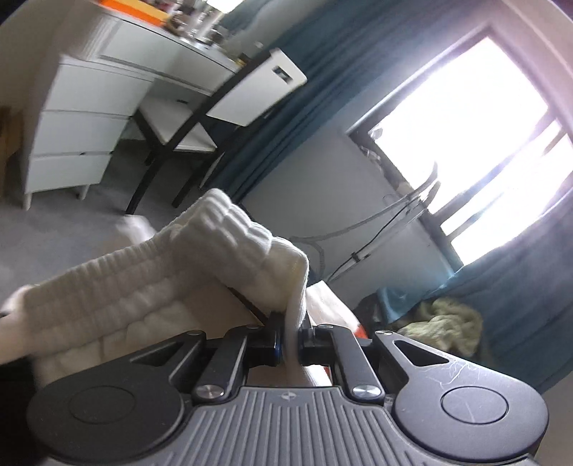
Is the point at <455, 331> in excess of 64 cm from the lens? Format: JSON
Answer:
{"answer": true}
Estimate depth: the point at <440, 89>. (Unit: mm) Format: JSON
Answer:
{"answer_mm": 1286}
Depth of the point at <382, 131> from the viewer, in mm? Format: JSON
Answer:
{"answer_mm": 1507}
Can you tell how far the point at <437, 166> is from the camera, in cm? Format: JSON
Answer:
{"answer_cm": 110.1}
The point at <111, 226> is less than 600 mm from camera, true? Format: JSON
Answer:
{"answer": false}
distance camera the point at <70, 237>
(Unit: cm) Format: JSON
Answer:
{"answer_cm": 80.6}
